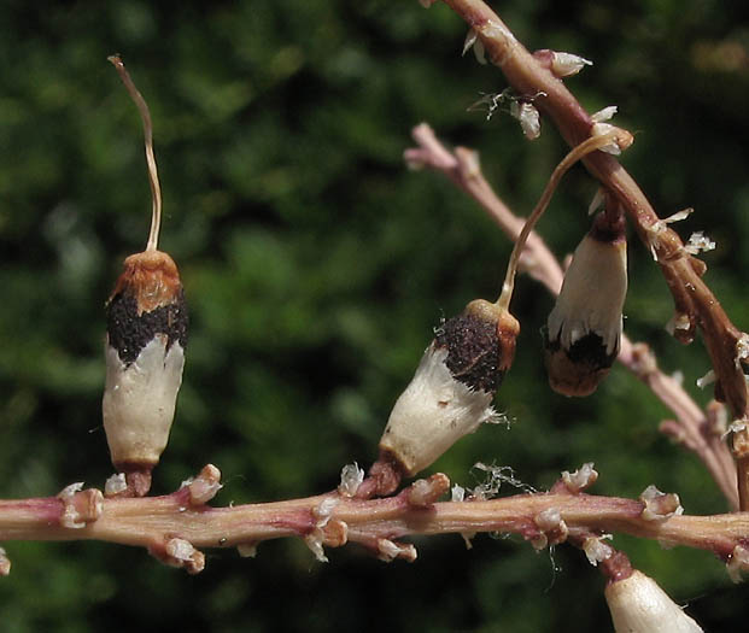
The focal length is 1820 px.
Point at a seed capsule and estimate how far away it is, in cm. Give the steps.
Location: (145, 343)
Edge pixels: (120, 60), (138, 494)
Size in the image = sqrt((138 - 120)^2 + (494 - 60)^2) = 434 px
Real size ≈ 1.1 cm
Distance = focal length * real size / size in the image = 1820 * 1.1 / 434 = 4.6 cm
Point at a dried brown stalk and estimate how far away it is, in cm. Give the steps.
Location: (553, 279)
Edge pixels: (419, 127), (737, 507)
Size in the image = sqrt((737 - 419)^2 + (507 - 127)^2) = 496 px
Real size ≈ 1.6 cm
Distance = focal length * real size / size in the image = 1820 * 1.6 / 496 = 5.9 cm
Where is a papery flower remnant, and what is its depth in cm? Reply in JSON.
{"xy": [587, 311], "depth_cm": 4.6}
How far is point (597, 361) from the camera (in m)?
0.047
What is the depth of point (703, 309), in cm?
4.4
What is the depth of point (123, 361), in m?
0.044
